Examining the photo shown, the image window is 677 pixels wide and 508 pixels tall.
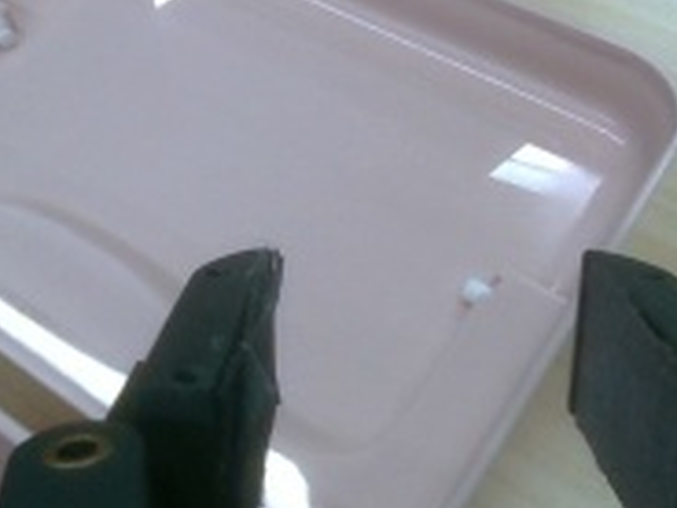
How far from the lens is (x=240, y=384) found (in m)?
0.078

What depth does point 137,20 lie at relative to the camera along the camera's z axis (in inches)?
10.36

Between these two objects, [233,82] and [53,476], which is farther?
[233,82]

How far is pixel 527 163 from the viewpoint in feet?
0.761

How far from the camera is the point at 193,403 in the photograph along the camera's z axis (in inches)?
2.79

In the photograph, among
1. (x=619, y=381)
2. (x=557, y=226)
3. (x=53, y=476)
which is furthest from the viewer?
(x=557, y=226)

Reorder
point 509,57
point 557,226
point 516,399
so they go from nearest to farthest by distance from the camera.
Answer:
point 516,399
point 557,226
point 509,57

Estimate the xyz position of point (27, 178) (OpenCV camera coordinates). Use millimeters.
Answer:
(-89, -22, 231)

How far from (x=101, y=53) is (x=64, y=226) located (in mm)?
67

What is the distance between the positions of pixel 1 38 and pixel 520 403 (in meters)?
0.192

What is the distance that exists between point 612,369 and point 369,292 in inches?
5.10

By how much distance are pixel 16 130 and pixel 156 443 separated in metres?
0.194

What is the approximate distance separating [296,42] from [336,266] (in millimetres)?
82

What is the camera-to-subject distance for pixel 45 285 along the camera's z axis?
204 mm

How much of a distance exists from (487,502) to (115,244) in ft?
0.482

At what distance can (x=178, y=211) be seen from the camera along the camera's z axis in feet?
0.748

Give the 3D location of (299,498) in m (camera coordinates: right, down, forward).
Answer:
(-0.008, 0.052, 0.170)

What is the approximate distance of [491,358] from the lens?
0.190 m

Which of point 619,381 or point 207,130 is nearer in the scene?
point 619,381

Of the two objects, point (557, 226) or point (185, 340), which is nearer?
point (185, 340)

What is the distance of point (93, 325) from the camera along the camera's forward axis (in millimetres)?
198

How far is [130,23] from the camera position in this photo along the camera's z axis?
26.3 cm

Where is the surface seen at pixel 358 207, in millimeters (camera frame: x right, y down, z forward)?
(6, -13, 228)
